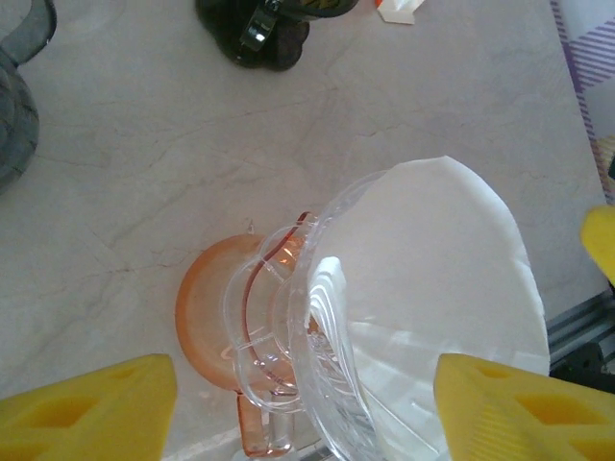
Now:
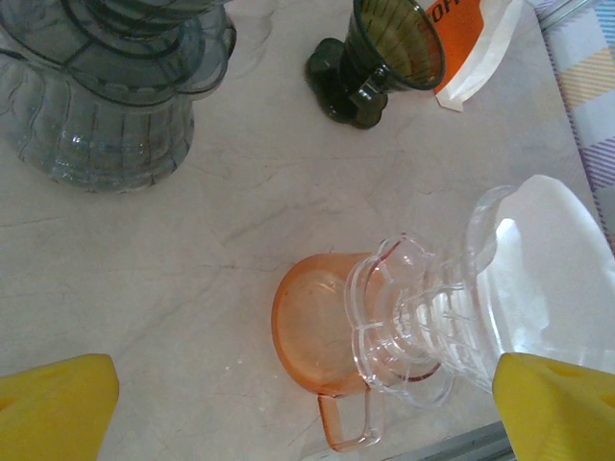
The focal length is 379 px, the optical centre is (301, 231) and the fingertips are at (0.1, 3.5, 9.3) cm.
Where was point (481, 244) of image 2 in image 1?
[305, 290]
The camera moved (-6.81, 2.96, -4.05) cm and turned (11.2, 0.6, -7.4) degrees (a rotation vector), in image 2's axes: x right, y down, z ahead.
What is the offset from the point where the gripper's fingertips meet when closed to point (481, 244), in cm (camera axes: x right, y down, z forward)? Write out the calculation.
Same point in image 1: (305, 290)
Lens distortion: small
Without the rotation = (305, 290) rotated by (-11.2, -0.6, 7.4) degrees = (288, 369)
Disparity in x = 288 − 481 = -193 px
Pixels from centre = 288 − 301 = -13 px
Depth = (focal length × move right − pixels from centre × move ahead) / disparity = (379 × (-6.81) − (-13) × (-4.05)) / (-193) = (-2580.99 − 52.65) / (-193) = -2633.64 / (-193) = 13.6 cm
Right of the camera = (x − centre x) × depth / focal length = (481 − 301) × 13.6 / 379 = 6.5 cm
Down from the camera = (y − centre y) × depth / focal length = (244 − 231) × 13.6 / 379 = 0.5 cm
Offset = (right, down, depth) − fingertips = (6.5, 0.5, 13.6) − (0.1, 3.5, 9.3) = (6.4, -3.0, 4.3) cm
Between the fingers? no
